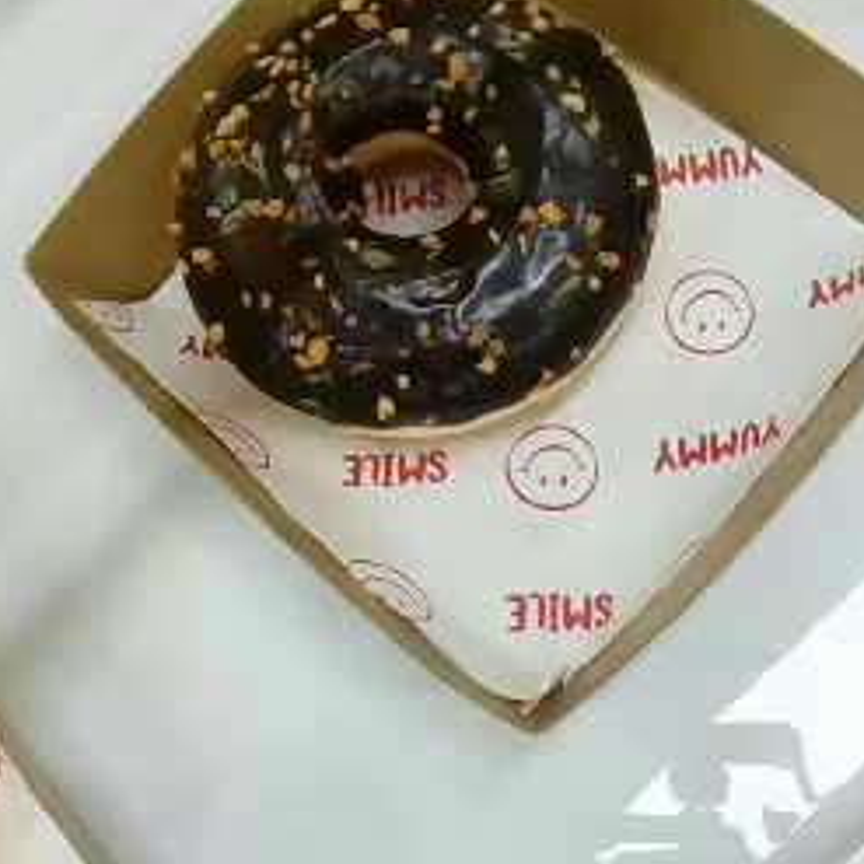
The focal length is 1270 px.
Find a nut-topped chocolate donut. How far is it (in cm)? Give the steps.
Position in the image: (358, 323)
Opposite edges: (180, 204), (655, 204)
Size in the image = 655 - 180 = 475 px
Real size ≈ 8.9 cm
Distance = focal length · real size / size in the image = 1270 · 8.9 / 475 = 23.8 cm
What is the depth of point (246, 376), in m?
0.234
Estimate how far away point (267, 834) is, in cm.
24.7
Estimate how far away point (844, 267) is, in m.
0.229
